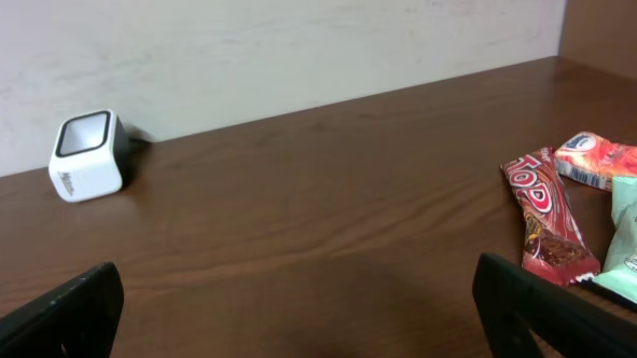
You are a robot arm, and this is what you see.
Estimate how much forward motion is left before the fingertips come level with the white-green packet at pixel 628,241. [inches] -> about 4.9in
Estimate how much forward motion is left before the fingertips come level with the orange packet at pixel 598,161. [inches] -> about 9.1in
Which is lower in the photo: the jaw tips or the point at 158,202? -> the jaw tips
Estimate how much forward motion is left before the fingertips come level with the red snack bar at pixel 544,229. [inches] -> about 6.2in
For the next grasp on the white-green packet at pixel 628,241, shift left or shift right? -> right
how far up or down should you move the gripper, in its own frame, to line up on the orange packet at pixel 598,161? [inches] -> 2.5in down
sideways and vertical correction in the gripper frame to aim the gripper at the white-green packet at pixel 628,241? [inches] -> 9.1in right; 3.0in down
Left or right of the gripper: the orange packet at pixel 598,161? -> right
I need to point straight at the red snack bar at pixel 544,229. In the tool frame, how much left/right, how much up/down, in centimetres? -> 20.0cm right; 9.1cm down
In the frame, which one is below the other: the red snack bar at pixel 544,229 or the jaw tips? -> the jaw tips
